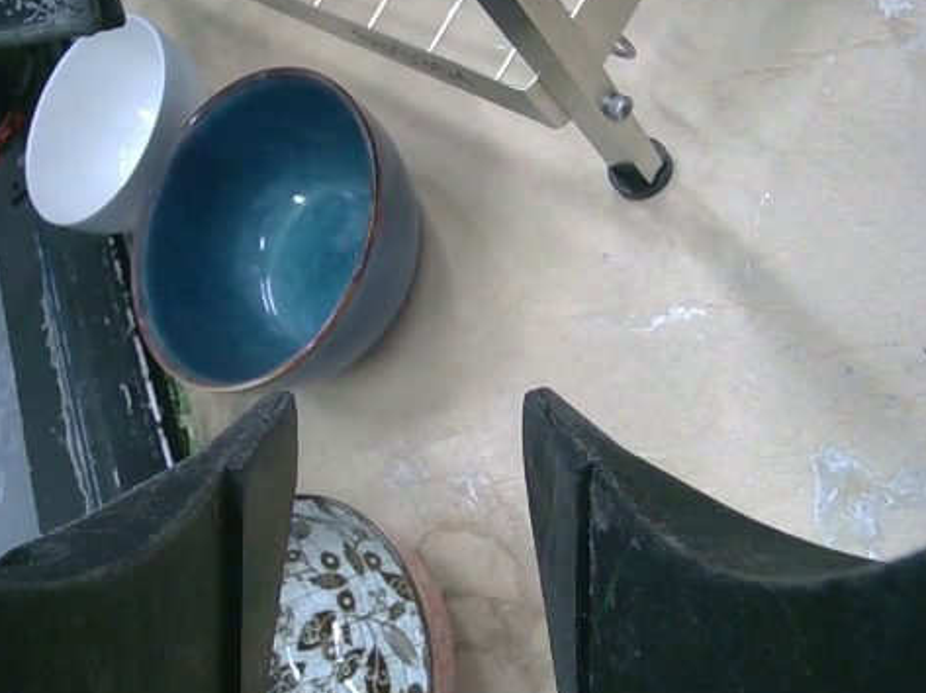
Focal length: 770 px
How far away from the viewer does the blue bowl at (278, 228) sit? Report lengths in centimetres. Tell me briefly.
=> It's roughly 38.3 centimeters from the lens.
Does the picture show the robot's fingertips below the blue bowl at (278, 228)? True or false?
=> True.
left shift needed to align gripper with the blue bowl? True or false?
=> True
